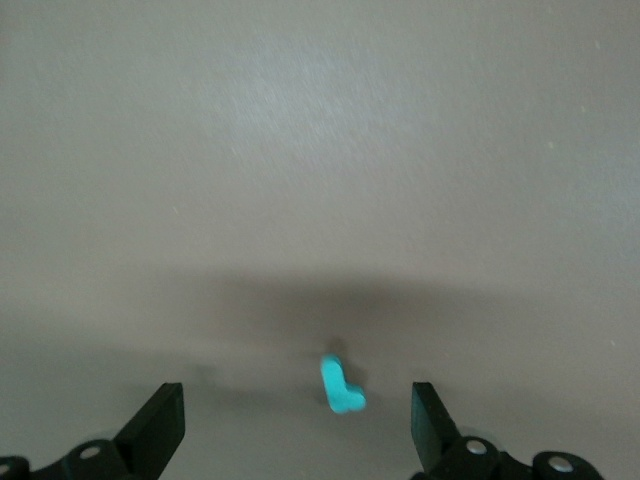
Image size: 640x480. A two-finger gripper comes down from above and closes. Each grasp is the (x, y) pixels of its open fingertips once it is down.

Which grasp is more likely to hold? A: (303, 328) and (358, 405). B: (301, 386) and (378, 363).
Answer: B

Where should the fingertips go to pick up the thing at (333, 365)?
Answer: [[307, 388], [381, 381]]

